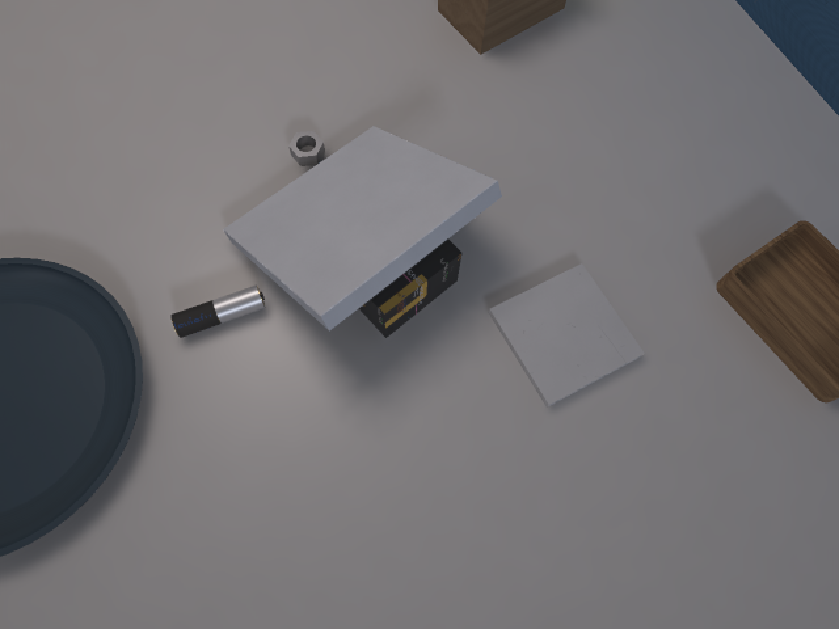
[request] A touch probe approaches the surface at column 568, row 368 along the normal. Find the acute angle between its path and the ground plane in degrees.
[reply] 90
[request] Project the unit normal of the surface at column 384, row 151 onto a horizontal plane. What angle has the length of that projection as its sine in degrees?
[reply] 28
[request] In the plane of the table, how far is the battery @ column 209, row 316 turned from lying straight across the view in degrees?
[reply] 22
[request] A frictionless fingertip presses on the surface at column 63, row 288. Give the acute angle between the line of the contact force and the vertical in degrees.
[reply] 23
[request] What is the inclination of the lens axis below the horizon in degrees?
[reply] 67
